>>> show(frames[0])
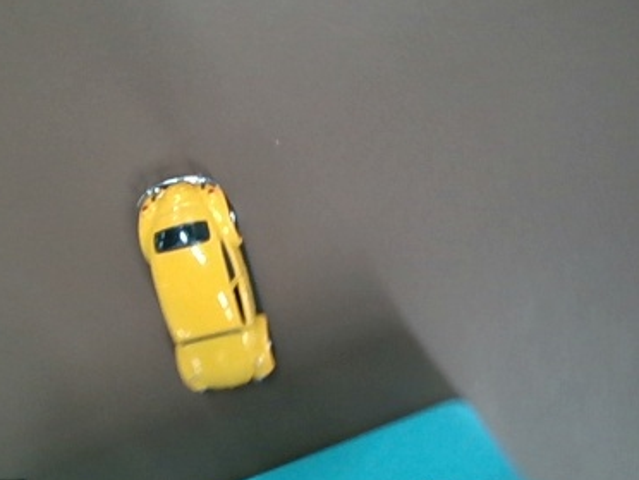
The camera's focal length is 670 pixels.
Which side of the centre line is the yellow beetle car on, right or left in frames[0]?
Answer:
Left
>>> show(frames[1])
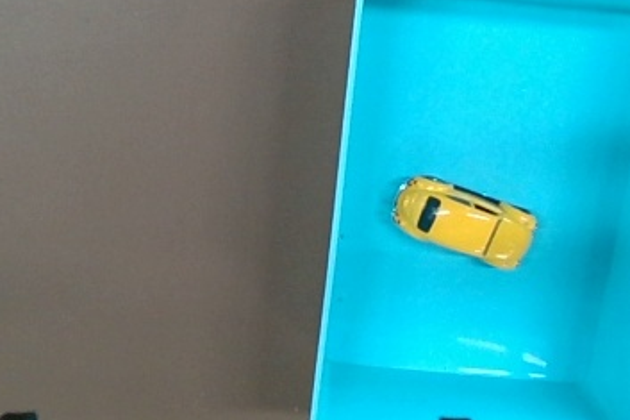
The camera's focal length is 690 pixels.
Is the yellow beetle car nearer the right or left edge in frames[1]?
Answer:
Right
